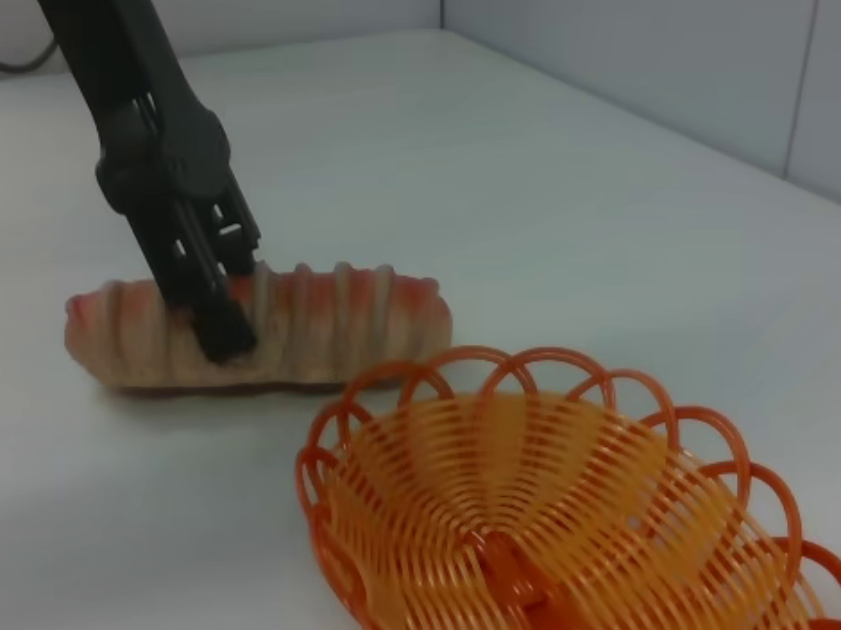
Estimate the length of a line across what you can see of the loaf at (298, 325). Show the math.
Real size ≈ 14.4 cm
Edge pixels: (64, 336), (450, 318)
Size in pixels = √((450 − 64)² + (336 − 318)²) = 386 px
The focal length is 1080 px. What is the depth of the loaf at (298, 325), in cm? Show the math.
Depth = focal length × real size ÷ size in pixels = 1080 × 14.4 ÷ 386 = 40.3 cm
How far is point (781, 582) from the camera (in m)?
0.281
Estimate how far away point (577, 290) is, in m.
0.496
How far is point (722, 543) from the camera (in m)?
0.300
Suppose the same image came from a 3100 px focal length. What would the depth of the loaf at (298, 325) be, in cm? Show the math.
Depth = focal length × real size ÷ size in pixels = 3100 × 14.4 ÷ 386 = 115.6 cm
